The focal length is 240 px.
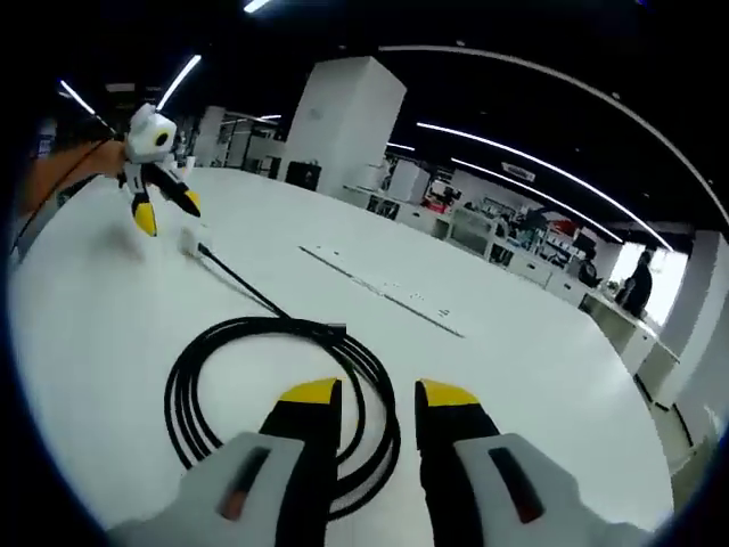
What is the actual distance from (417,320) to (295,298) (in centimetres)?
14.8

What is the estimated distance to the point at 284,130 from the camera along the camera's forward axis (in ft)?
10.202

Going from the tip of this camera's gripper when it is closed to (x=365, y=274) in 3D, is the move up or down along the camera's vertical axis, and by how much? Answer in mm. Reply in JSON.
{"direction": "up", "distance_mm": 61}

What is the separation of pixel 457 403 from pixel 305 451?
59 mm

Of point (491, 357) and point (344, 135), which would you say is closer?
point (491, 357)

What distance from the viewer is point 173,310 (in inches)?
6.38

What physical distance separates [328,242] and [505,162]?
18.942 ft

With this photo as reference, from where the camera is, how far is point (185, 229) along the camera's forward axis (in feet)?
0.820

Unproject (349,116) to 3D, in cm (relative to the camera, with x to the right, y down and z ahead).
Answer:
(-35.3, -198.4, 246.7)

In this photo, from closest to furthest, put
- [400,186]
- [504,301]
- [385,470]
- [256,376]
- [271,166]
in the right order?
[385,470], [256,376], [504,301], [400,186], [271,166]

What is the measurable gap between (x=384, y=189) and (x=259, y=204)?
7.553ft

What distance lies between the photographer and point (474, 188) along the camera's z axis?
5124mm

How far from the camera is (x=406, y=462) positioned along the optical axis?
11.7 centimetres

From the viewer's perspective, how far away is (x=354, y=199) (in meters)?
2.847

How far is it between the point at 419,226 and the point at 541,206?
424.5 cm

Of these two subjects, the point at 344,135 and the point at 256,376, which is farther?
the point at 344,135

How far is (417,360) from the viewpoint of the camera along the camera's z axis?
21.8 centimetres

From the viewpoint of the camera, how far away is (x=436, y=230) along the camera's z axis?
2198 mm

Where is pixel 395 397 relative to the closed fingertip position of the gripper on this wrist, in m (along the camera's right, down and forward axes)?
(0.003, 0.037, 0.042)

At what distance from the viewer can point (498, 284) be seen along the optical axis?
0.572 meters

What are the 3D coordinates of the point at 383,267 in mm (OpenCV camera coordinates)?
(10, -19, 429)

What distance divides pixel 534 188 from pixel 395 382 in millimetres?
5992

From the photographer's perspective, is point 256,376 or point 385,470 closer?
point 385,470

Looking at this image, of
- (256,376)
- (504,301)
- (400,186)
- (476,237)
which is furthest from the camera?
(400,186)

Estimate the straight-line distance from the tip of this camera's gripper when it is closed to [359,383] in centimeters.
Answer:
5.4

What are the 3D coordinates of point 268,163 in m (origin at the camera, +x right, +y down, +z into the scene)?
(-1.831, -1.910, 3.391)

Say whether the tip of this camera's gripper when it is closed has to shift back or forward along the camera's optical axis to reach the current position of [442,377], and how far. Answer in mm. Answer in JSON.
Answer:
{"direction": "forward", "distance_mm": 75}
